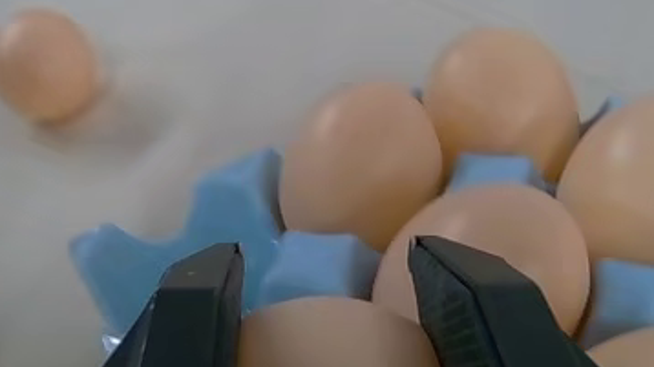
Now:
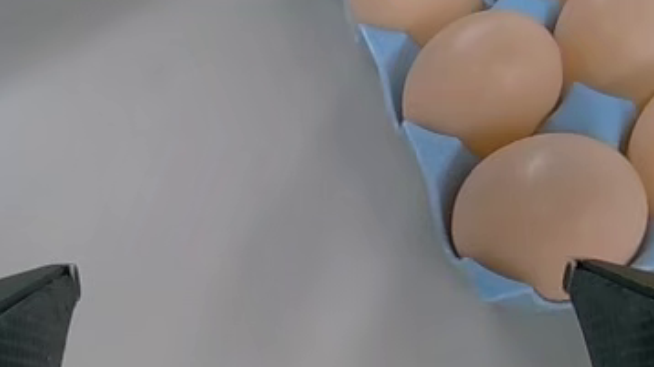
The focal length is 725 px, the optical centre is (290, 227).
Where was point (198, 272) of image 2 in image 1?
out of view
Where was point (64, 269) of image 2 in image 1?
on the gripper
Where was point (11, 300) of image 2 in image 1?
on the gripper
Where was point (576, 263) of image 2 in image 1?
on the gripper
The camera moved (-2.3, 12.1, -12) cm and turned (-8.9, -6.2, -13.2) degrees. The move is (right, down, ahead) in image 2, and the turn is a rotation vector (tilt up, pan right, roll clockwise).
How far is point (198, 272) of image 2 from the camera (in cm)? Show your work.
Match in image 1: out of view, so can't triangulate
Estimated depth ≈ 19.9 cm
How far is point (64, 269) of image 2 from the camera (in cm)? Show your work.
Match in image 1: it moves with the camera, so can't triangulate
Estimated depth ≈ 10.1 cm
